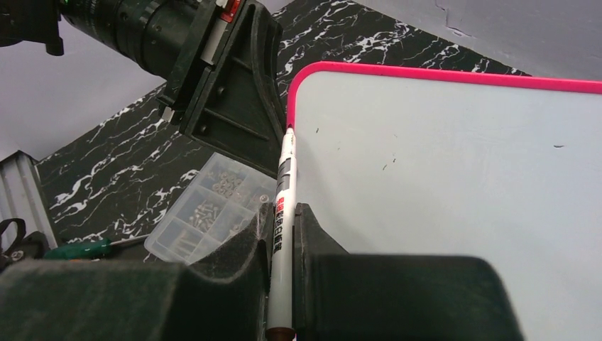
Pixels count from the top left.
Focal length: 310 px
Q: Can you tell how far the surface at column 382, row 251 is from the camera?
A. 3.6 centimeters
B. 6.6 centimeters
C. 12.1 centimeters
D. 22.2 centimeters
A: D
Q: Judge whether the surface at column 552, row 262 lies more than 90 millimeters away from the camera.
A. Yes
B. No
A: A
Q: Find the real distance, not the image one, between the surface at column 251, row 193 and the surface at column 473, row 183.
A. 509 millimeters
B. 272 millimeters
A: B
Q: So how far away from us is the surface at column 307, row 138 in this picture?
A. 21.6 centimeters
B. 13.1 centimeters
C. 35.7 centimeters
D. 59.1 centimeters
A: A
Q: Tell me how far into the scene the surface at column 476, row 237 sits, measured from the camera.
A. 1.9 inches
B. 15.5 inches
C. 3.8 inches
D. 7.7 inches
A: D
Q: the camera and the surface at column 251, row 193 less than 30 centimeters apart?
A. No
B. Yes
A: A
